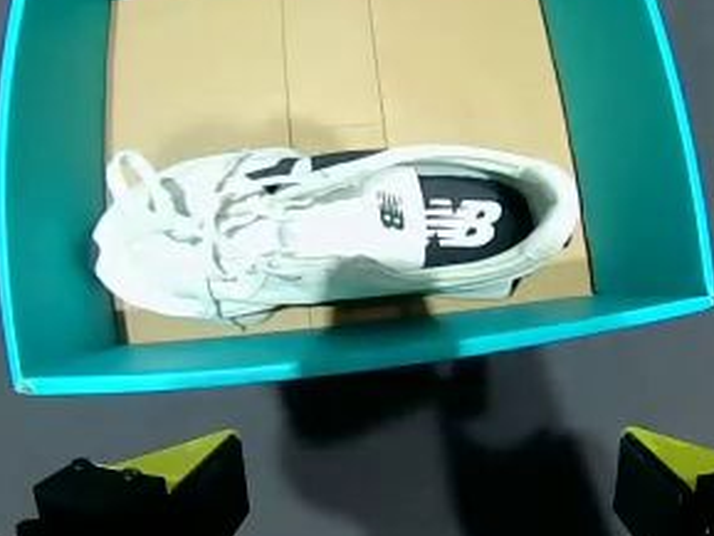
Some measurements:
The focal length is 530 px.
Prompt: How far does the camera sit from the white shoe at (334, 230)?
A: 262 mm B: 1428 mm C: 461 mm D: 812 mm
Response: A

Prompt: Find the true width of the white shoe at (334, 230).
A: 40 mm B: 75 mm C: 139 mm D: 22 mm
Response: B

